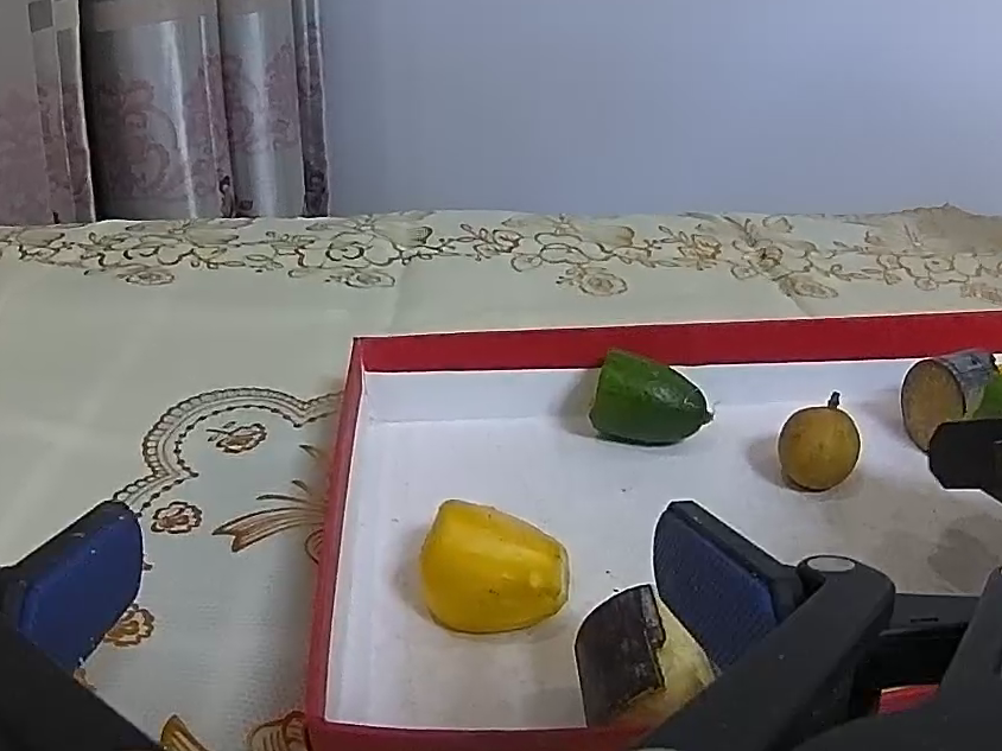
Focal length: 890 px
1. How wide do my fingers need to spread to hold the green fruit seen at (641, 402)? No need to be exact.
Approximately 3 cm.
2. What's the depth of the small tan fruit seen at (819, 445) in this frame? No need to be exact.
Approximately 27 cm.
